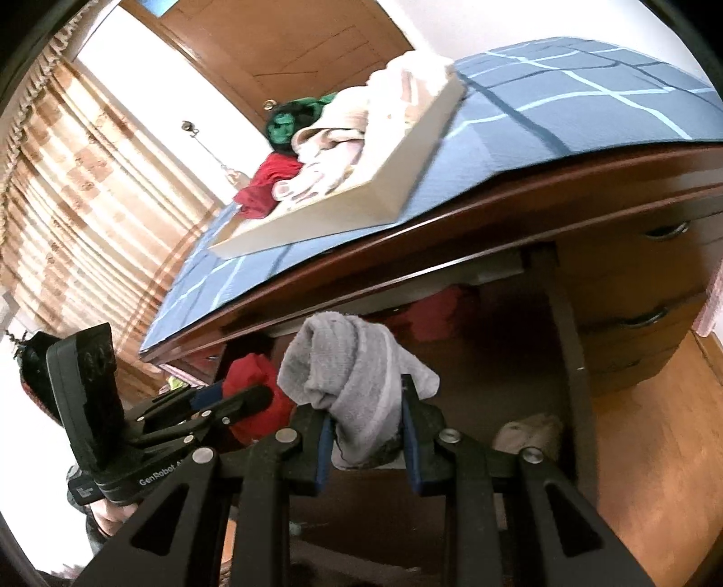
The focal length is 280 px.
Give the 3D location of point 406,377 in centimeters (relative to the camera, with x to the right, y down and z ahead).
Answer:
(1.6, 2.6, 10.4)

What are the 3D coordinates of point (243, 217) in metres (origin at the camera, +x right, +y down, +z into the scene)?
(-0.181, -0.141, 0.370)

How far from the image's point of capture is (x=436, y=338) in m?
0.27

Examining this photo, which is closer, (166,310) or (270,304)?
(270,304)

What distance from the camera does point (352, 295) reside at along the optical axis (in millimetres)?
232

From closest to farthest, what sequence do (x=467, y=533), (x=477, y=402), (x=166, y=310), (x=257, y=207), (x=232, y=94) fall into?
(x=467, y=533) → (x=477, y=402) → (x=257, y=207) → (x=166, y=310) → (x=232, y=94)

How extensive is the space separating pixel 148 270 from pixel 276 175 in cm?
168.8

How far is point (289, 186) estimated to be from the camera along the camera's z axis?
23.4 cm

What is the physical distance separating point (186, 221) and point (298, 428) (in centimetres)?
158.3

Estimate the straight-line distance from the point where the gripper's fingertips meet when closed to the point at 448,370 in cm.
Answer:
14.6

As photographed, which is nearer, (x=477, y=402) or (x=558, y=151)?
(x=558, y=151)

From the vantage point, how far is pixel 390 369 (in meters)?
0.09

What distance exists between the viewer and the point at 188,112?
0.93 m

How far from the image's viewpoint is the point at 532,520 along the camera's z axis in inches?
1.59

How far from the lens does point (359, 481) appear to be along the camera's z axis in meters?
0.24

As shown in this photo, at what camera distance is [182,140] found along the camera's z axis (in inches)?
40.59

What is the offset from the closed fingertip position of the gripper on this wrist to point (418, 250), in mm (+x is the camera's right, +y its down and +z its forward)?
(33, -75, 39)

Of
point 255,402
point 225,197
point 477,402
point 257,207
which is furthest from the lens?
point 225,197

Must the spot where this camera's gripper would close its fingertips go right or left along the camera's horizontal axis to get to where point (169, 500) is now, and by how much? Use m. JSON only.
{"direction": "left", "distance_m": 0.049}

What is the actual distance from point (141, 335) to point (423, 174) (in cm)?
238.9

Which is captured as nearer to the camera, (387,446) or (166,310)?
(387,446)

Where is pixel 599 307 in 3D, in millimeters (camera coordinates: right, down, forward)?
(278, -5, 239)

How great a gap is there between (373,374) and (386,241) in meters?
0.10

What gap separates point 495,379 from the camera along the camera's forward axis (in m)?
0.22

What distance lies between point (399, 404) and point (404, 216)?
4.12 inches

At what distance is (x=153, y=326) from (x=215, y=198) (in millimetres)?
1086

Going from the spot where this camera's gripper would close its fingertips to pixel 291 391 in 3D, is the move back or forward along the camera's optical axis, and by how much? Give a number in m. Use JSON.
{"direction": "back", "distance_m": 0.035}
